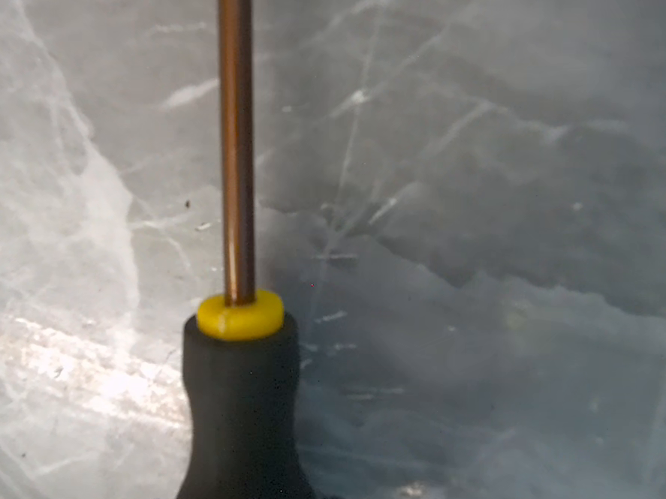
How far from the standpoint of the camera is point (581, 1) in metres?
0.079

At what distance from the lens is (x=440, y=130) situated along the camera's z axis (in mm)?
85

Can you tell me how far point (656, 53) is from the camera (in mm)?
80

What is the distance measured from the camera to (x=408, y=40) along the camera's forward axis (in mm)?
81

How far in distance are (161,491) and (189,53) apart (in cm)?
8.6

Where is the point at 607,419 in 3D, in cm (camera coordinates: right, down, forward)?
(4.7, 2.8, 9.6)

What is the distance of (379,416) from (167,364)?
0.043 m

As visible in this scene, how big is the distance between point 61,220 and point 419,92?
2.74 inches

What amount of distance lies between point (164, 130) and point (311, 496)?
0.063 metres

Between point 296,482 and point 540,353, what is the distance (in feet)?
0.154

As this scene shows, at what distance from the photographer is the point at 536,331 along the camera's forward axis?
0.093 m

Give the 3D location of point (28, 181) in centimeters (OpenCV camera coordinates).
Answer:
(-5.9, -1.2, 9.1)

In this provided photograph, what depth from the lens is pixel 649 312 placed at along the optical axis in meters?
0.091

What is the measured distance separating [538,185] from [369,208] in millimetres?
27

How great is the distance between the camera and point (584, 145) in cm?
8.4

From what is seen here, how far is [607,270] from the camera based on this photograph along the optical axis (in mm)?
89

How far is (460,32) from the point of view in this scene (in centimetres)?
8.1

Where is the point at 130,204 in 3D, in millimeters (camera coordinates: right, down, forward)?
(-38, -8, 91)
